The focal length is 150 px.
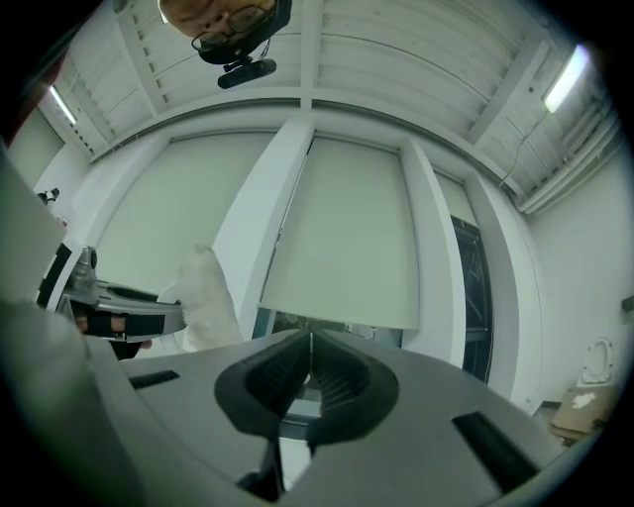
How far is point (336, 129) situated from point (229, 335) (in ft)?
5.082

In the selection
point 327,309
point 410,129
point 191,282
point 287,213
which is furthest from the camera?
point 410,129

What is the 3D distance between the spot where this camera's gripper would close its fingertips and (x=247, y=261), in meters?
0.477

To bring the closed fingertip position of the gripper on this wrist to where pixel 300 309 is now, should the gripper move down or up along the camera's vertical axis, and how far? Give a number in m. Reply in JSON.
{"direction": "down", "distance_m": 0.180}

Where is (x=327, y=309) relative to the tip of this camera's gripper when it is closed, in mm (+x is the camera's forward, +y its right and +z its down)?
(515, 64, 183)

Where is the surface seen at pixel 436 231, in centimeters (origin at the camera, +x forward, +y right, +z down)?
(64.4, 63.8, -12.5)

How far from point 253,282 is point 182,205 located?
2.723 feet

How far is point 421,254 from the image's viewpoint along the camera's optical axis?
73.1 centimetres

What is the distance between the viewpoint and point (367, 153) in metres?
1.081

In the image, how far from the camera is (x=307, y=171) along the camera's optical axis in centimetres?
93.4

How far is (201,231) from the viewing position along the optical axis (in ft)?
2.388

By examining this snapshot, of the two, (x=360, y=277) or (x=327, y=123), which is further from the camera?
(x=327, y=123)

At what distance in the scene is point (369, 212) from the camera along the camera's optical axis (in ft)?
2.746

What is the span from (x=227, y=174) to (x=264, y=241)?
0.739 meters

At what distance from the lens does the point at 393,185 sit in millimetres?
956

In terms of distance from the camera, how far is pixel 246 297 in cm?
49.2

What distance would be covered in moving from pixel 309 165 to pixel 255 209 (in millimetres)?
605

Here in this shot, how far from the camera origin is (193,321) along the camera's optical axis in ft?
0.390

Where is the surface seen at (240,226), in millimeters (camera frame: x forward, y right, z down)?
(569, -304, -119)

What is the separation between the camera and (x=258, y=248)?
54.1 centimetres

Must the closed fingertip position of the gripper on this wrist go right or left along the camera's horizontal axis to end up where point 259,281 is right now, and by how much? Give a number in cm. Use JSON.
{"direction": "left", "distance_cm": 22.1}

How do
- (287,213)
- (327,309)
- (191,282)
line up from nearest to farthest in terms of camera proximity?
1. (191,282)
2. (327,309)
3. (287,213)

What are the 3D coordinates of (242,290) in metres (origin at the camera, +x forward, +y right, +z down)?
(0.481, -0.250, 0.124)

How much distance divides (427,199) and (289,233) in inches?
32.96

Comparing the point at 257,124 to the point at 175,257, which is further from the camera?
the point at 257,124

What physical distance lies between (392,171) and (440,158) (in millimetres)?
662

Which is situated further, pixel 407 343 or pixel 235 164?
pixel 235 164
